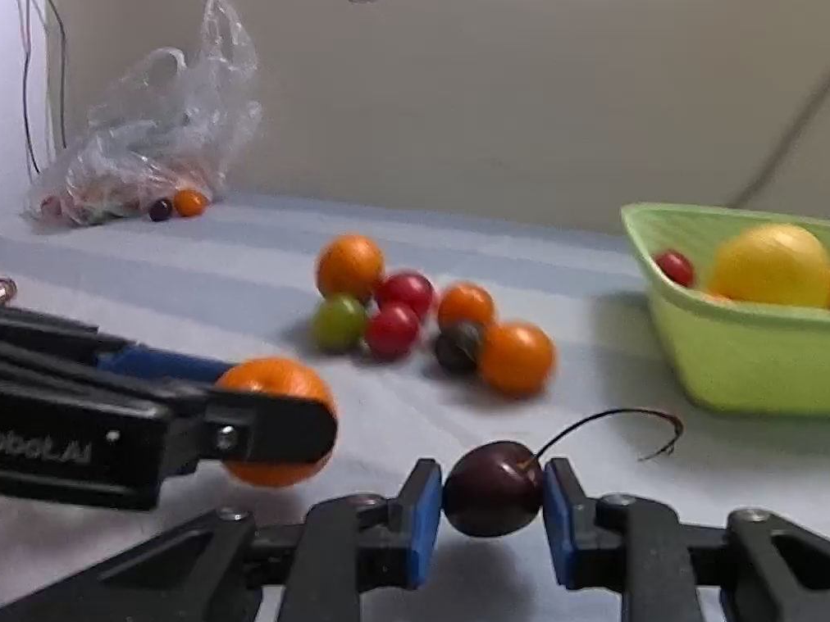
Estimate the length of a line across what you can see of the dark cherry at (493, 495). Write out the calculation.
True span: about 2.1 cm
Edges: (493, 442), (493, 537)
Apparent span = 537 - 442 = 95 px
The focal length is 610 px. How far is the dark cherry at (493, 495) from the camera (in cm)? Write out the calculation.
Distance from the camera = focal length * true span / apparent span = 610 * 2.1 / 95 = 13.5 cm
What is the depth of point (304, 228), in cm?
49.0
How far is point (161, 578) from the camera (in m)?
0.073
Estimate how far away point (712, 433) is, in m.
0.227
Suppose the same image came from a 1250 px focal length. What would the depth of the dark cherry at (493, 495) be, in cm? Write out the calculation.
Distance from the camera = focal length * true span / apparent span = 1250 * 2.1 / 95 = 27.6 cm
